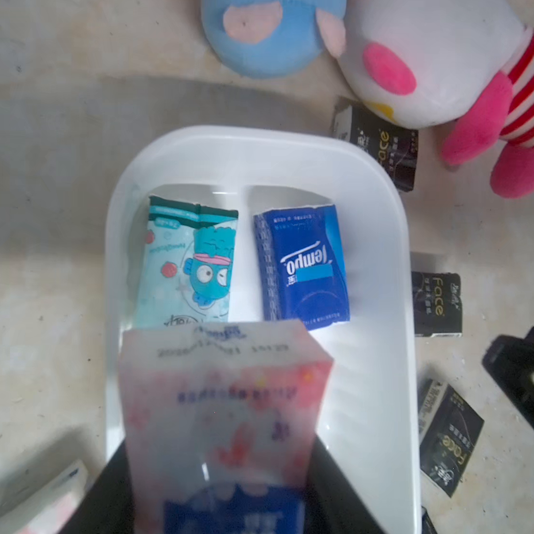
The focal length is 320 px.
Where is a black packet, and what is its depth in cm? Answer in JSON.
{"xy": [449, 421], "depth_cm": 24.0}
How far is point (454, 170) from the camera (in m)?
0.285
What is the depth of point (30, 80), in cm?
19.0
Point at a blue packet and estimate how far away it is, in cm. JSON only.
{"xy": [299, 245], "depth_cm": 18.9}
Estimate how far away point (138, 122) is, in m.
0.207
